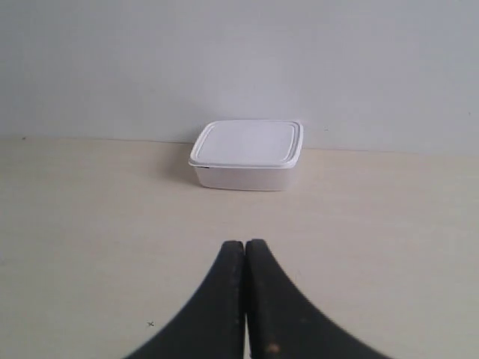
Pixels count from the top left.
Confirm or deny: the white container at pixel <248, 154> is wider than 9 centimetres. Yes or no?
yes
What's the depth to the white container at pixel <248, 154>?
~0.631 metres
